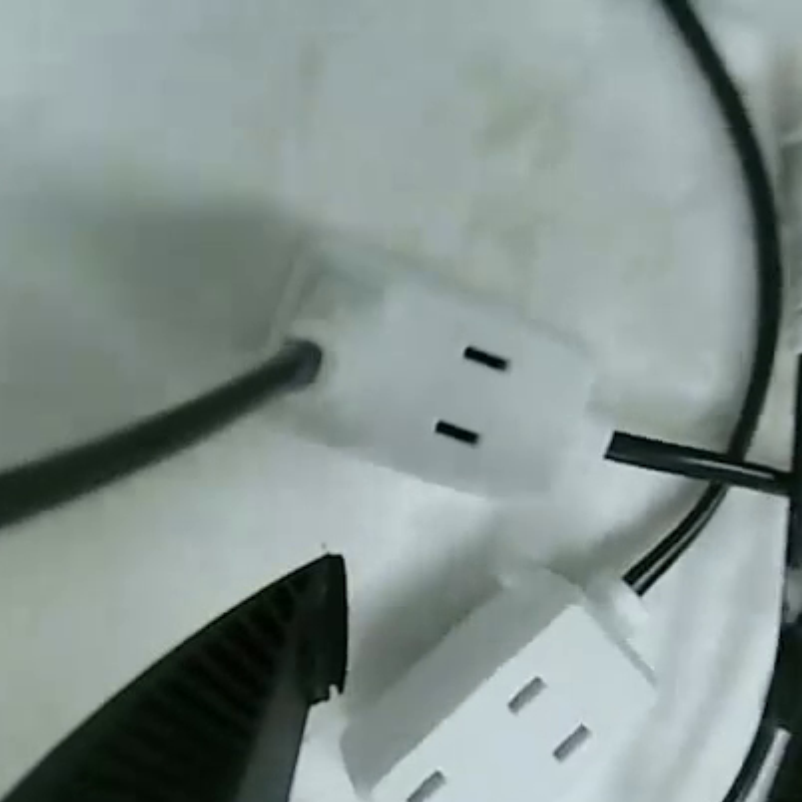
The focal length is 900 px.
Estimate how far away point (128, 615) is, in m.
0.15
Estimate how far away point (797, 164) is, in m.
0.15
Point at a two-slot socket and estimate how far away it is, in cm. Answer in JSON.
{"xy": [473, 354], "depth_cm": 14.6}
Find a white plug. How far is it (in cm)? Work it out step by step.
Location: (535, 693)
Edge pixels: (447, 636), (573, 781)
Size in pixels = √((573 - 447)² + (781 - 636)²) = 192 px
True size ≈ 3.0 cm
Distance = focal length × true size / size in pixels = 900 × 3.0 / 192 = 14.1 cm
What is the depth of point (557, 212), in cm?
15.0
